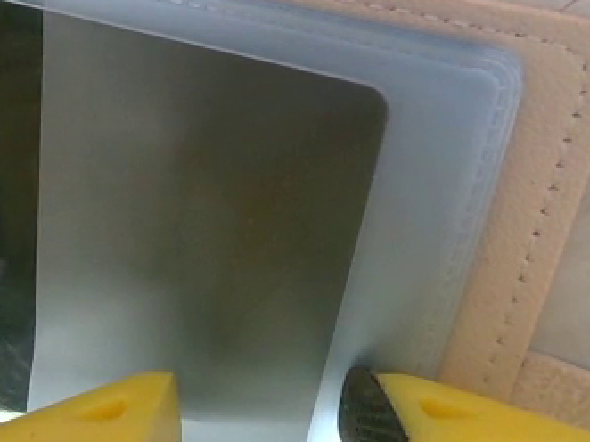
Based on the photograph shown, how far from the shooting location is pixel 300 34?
0.079 meters

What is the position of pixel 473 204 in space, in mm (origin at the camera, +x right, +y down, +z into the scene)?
(21, -2, 83)

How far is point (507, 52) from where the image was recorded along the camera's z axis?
0.075m

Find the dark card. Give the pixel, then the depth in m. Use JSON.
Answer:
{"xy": [202, 230], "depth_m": 0.089}

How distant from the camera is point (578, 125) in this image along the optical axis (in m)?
0.077

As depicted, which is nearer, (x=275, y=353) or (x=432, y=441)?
(x=432, y=441)

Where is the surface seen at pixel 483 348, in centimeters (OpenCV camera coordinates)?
(2.4, 1.6, 9.1)

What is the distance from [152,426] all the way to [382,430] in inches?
1.01

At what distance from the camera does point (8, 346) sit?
0.105m

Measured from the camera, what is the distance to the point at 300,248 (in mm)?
88

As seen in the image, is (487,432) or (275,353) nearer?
(487,432)

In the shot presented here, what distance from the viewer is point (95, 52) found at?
83 mm

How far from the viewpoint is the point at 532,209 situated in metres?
0.083

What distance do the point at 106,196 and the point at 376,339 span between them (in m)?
0.039

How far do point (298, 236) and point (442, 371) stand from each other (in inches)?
1.03

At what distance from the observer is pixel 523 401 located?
9.3cm

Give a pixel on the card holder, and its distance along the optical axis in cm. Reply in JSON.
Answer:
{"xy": [539, 196], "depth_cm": 8.2}

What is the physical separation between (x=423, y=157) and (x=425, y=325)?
0.022 metres
